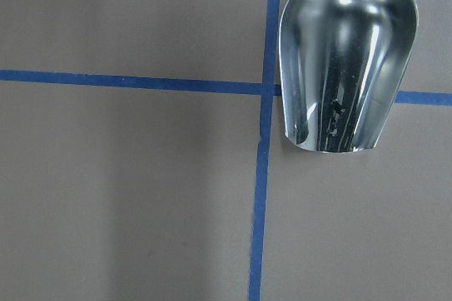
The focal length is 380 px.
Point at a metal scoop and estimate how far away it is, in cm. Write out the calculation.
Position in the image: (348, 26)
Endpoints: (284, 10), (411, 45)
Apparent span = √((411 − 284)² + (45 − 10)²) = 132 px
True span ≈ 9.6 cm
Depth = focal length × true span / apparent span = 380 × 9.6 / 132 = 27.6 cm
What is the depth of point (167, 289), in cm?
33.8
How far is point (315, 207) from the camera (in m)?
0.323
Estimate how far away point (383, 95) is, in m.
0.291
